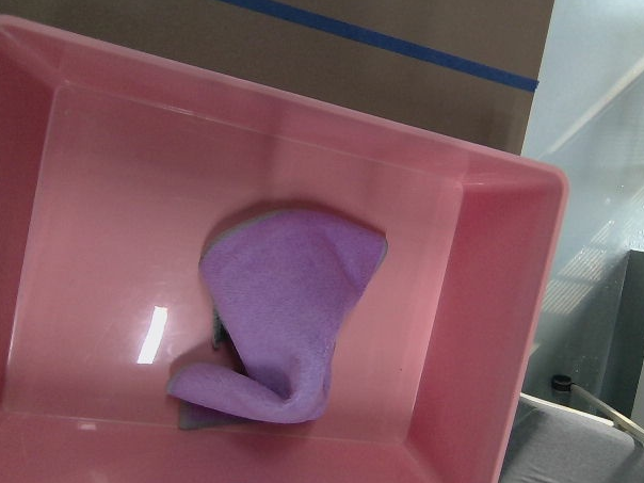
**Question:** Give me the direct distance from pixel column 240, row 132 to pixel column 41, row 34.
[1] 0.305 m
[2] 0.210 m
[3] 0.442 m
[4] 0.145 m
**Answer:** 4

**Question:** What's the camera depth reading for pixel column 96, row 29?
[1] 0.315 m
[2] 0.165 m
**Answer:** 1

**Question:** For this image, determine the depth of pixel column 41, row 34.
[1] 0.138 m
[2] 0.220 m
**Answer:** 2

**Question:** I want to know how far pixel column 240, row 132 is from the camera.
[1] 0.227 m
[2] 0.346 m
**Answer:** 2

